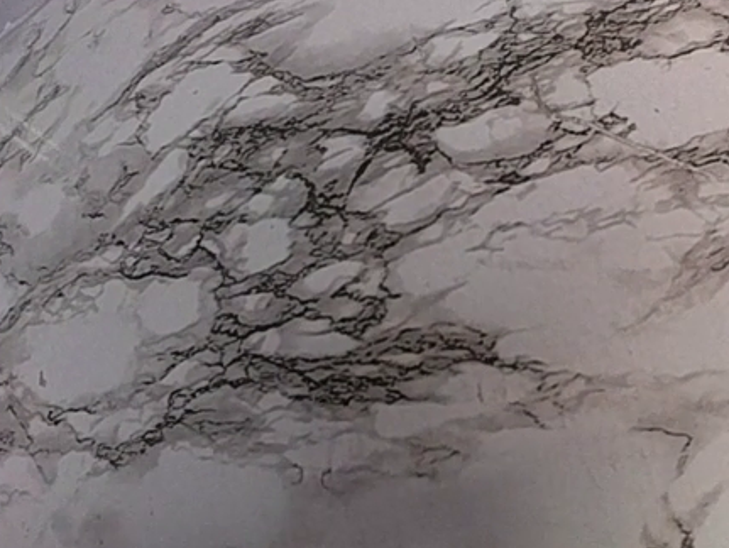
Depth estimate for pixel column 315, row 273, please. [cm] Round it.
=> 19 cm
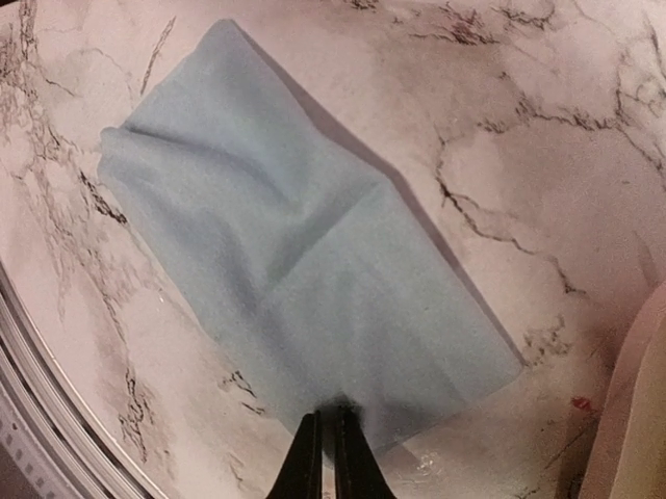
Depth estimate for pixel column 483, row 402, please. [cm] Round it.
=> 9 cm
